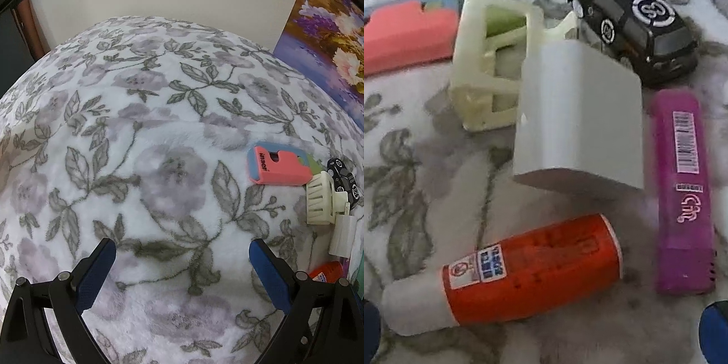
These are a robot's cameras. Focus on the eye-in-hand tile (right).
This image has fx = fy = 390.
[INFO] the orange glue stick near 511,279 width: 2.3 centimetres
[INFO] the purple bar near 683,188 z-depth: 12.6 centimetres
